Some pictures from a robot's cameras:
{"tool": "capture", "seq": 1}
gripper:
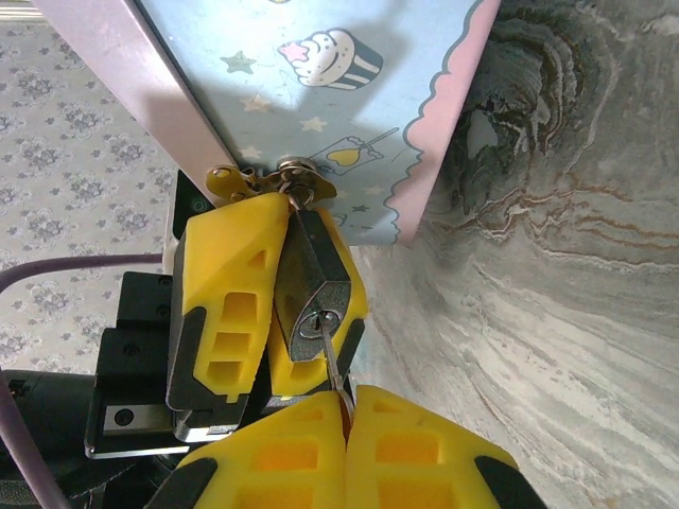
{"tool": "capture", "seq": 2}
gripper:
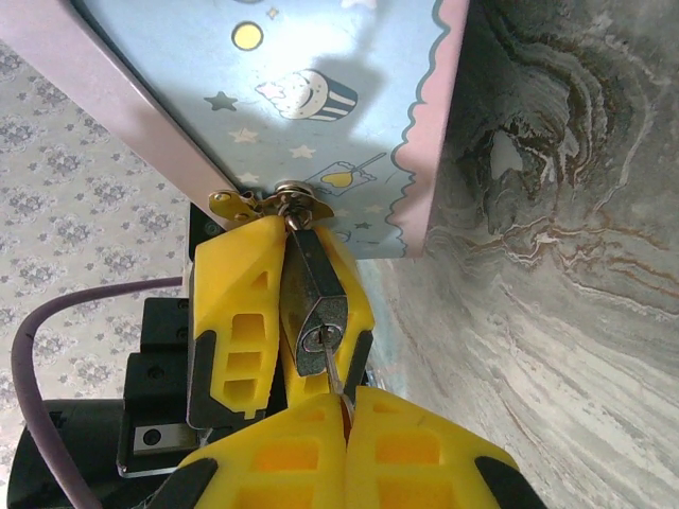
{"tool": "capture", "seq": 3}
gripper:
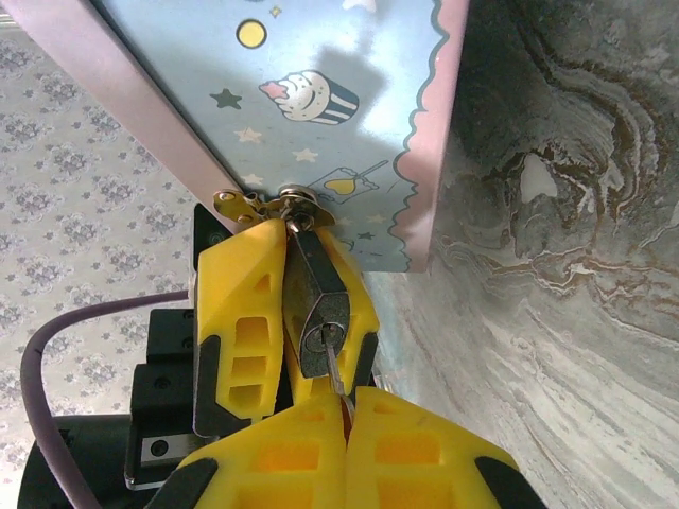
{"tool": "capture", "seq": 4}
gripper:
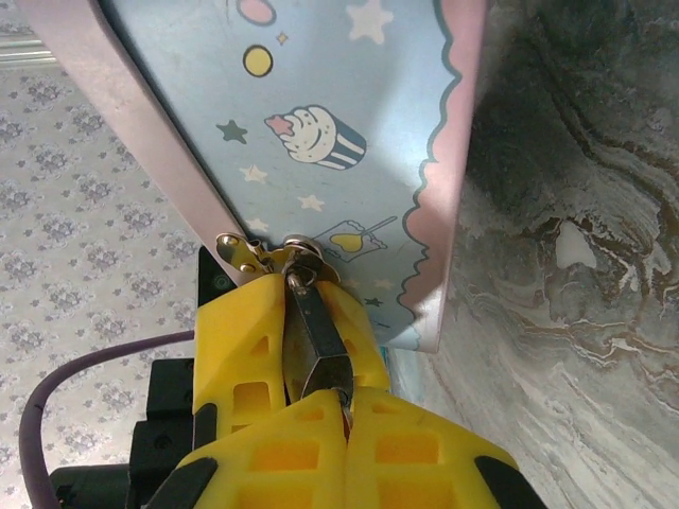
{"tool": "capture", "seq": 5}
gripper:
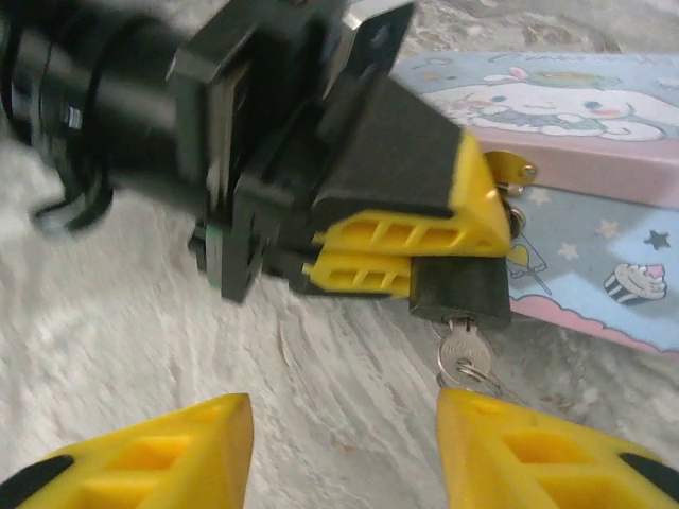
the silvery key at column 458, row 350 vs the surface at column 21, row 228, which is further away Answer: the surface at column 21, row 228
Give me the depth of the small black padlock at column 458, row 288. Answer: 128 millimeters
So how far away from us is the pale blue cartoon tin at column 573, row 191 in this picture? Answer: 135 millimeters
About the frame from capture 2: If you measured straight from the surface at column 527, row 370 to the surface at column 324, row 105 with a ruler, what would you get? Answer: 132 millimeters
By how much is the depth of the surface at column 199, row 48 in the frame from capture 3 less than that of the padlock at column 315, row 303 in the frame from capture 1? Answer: 28 millimeters
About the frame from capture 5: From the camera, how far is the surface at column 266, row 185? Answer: 107 millimeters
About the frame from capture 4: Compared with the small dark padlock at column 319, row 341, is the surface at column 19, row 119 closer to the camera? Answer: no
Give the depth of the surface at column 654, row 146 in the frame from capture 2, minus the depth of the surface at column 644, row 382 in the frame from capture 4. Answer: -31 millimeters
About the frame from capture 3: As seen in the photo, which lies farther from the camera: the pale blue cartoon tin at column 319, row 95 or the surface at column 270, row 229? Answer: the surface at column 270, row 229
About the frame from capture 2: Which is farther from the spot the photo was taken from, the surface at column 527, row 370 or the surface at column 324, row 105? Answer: the surface at column 527, row 370
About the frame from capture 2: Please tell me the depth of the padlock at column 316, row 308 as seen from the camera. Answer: 107 millimeters
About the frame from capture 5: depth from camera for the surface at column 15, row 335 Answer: 239 millimeters
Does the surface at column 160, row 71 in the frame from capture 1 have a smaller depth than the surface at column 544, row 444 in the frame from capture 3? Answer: yes
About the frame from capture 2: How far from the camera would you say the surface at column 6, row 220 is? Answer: 661 millimeters
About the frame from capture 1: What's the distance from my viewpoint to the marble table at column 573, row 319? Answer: 122 millimeters
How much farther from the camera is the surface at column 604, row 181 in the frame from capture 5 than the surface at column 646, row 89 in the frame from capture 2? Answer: 34 millimeters
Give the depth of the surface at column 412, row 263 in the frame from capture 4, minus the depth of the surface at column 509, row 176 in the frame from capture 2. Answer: -45 millimeters
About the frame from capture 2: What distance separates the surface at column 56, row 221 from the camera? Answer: 671 millimeters
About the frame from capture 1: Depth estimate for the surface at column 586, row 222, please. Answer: 113 millimeters
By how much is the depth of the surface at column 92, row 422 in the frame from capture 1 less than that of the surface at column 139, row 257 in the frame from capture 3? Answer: 541 millimeters
